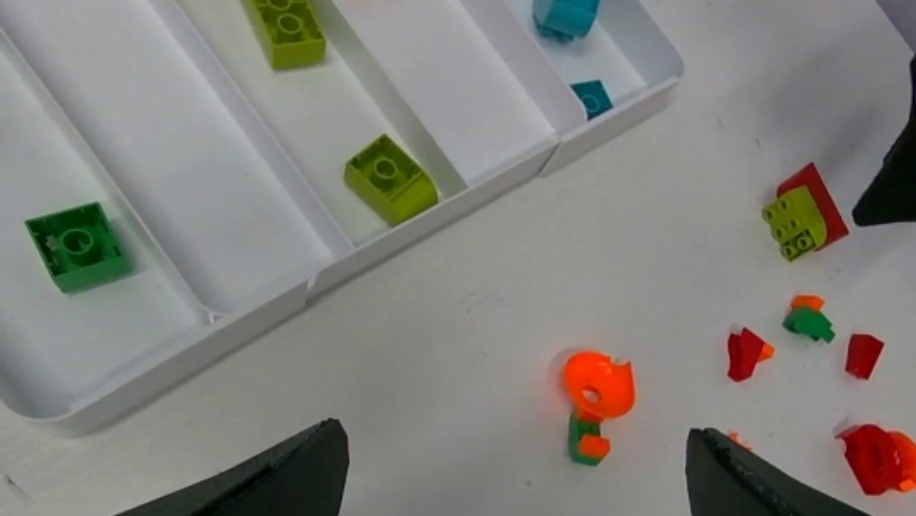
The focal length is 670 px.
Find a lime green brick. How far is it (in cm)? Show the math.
Location: (798, 226)
Edges: (782, 197), (811, 251)
Size in the image = sqrt((811 - 782)**2 + (251 - 197)**2) = 61 px
Actual size ~ 4.6 cm
Depth = focal length * actual size / size in the image = 670 * 4.6 / 61 = 50.5 cm
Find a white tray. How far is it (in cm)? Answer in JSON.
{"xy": [145, 107], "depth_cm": 35.9}
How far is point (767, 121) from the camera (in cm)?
55.0
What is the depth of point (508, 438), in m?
0.39
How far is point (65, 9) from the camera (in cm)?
35.7
